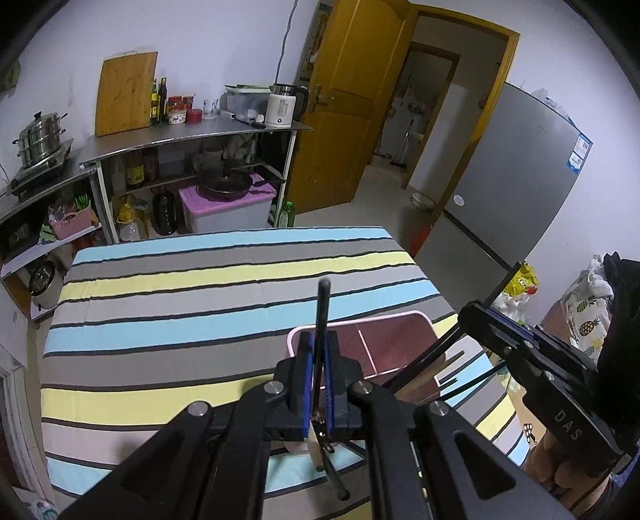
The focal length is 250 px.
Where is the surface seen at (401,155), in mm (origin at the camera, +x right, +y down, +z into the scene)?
(1353, -1921, 3448)

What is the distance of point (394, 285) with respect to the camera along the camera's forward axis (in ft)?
1.525

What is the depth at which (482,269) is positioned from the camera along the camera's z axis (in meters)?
1.014

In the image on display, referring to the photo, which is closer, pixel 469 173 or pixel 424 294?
pixel 424 294

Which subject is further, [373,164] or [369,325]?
[373,164]

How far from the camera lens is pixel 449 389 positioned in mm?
322

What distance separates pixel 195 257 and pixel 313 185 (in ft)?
4.863

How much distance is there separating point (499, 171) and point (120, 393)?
135.1 centimetres

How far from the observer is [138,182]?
1004 mm

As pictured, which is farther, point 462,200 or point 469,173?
point 462,200

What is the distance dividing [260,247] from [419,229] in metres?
2.108

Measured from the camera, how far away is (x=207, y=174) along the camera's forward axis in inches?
48.02

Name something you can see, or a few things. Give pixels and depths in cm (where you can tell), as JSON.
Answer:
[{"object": "yellow door", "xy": [352, 100], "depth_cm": 135.3}, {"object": "grey fridge", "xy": [520, 176]}, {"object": "striped table", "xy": [200, 304], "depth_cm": 33.5}, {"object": "pink utensil holder", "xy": [394, 344], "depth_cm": 25.6}, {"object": "black chopstick", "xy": [321, 316]}]

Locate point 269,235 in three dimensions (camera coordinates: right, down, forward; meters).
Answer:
(-0.099, -0.081, 0.502)

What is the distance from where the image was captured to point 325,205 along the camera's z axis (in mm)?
2015

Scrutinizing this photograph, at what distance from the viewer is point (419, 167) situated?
8.840 ft

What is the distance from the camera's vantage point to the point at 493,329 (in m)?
0.112

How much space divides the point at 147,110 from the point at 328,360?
143.0cm
